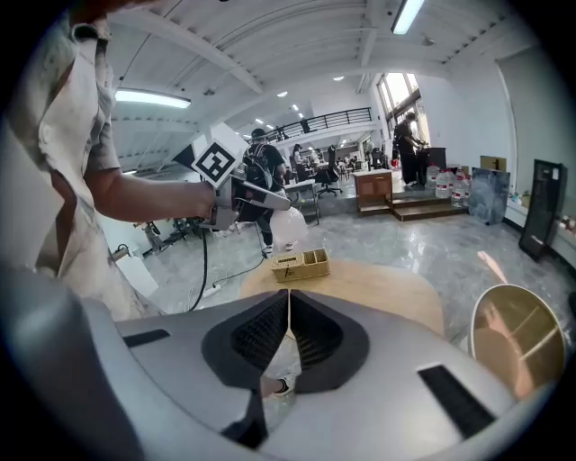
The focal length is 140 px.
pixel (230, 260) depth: 79.8 inches.
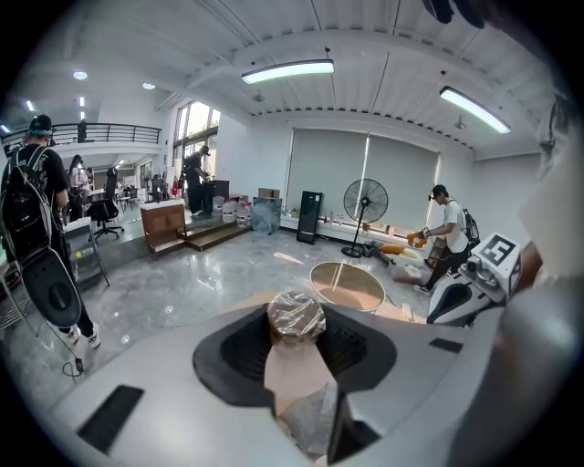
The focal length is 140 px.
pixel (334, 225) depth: 124.5 inches.
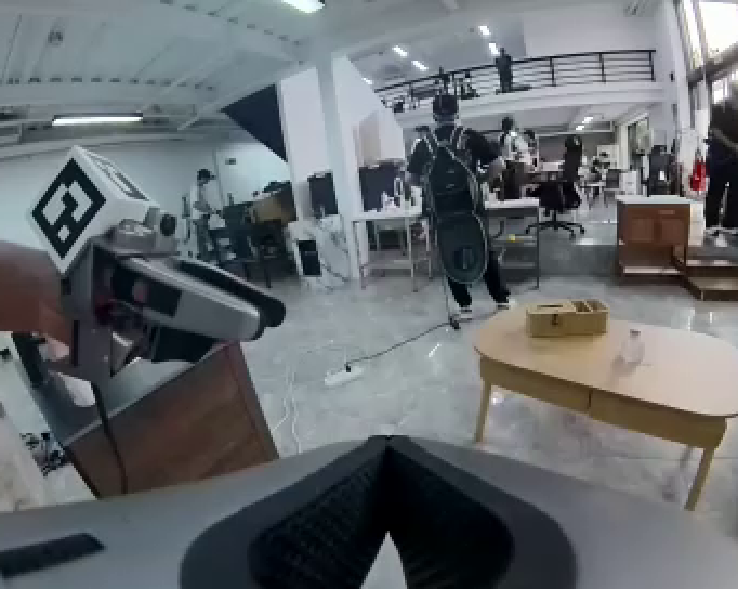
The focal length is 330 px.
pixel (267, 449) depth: 37.2 inches.
